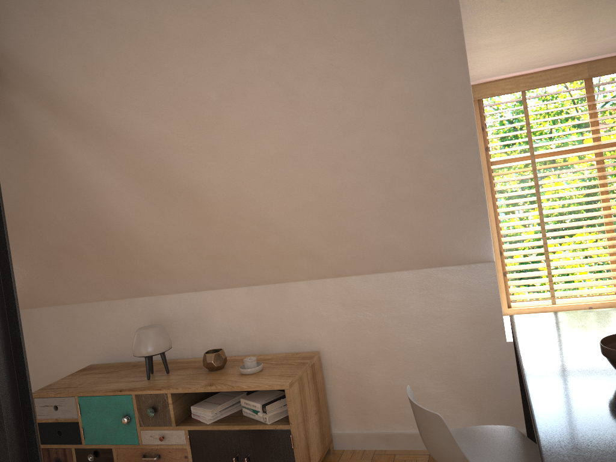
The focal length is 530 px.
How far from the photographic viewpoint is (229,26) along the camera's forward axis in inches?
76.1

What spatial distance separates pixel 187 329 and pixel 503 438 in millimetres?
2327

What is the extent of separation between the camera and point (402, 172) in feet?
8.16

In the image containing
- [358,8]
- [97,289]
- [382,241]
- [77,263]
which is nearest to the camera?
[358,8]

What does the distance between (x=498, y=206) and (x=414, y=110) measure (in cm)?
174

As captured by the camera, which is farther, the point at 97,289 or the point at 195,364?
the point at 97,289

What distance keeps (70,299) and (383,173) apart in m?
2.65

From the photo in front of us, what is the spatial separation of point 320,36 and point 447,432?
1.40 meters

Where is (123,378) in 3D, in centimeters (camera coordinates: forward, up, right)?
(339, -108, -117)

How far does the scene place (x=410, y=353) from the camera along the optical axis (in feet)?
10.5

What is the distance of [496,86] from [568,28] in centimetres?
98

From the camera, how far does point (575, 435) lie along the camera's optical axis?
1.27 m

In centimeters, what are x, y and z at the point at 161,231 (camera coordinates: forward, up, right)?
(306, -13, -84)

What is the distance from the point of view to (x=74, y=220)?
9.98ft

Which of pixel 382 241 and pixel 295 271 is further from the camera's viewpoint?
pixel 295 271

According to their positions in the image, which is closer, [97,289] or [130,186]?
[130,186]

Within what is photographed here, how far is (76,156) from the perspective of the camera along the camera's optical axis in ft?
8.49

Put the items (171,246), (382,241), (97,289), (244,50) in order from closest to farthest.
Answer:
1. (244,50)
2. (382,241)
3. (171,246)
4. (97,289)

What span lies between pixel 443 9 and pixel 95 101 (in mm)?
1469

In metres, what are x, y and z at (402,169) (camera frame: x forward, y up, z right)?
(2.47, 0.18, 0.44)

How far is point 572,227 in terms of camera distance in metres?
3.51

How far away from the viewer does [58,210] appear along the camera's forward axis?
2.97 meters

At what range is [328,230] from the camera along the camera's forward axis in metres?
2.92
